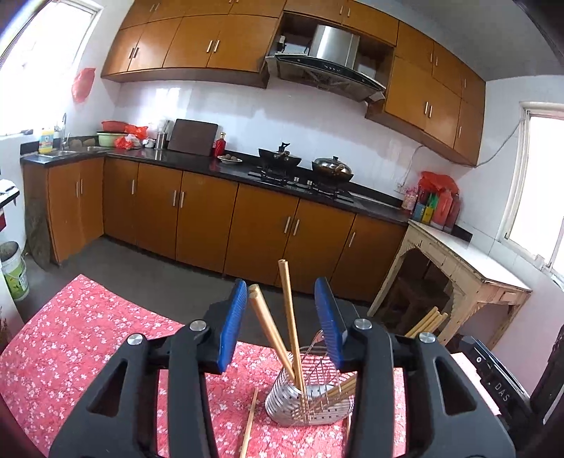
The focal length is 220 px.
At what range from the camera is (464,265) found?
0.71 metres

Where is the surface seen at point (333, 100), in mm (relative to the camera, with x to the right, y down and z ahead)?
(445, -1088, 1577)

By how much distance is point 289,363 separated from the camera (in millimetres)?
202

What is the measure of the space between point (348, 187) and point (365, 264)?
0.72m

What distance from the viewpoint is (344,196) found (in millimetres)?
1551

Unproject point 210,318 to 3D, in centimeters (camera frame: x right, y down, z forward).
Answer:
(-3.0, 3.8, 8.3)

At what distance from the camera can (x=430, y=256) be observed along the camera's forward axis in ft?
3.26

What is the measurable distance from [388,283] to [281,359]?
1.44 m

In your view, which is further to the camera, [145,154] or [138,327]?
[145,154]

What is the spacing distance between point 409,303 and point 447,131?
4.585 ft

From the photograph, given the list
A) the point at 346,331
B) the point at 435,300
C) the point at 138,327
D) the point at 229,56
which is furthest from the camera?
the point at 229,56

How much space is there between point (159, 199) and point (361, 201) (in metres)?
1.45

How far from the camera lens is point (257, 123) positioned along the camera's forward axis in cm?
165.9

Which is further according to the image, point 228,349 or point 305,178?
point 305,178

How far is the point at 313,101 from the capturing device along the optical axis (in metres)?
1.59

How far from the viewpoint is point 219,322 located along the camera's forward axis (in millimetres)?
80

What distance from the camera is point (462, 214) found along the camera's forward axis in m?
1.51

